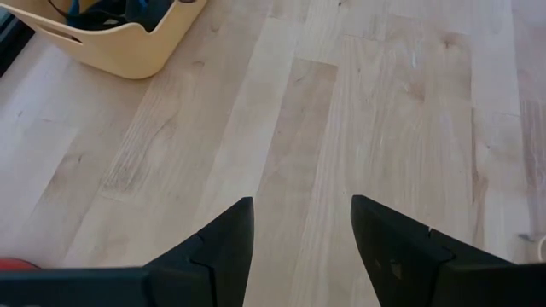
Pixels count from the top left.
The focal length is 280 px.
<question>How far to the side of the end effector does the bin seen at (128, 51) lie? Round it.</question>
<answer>left by 14 cm</answer>
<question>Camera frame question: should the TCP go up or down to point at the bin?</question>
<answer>up</answer>
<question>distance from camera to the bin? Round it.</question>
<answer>approximately 24 cm</answer>
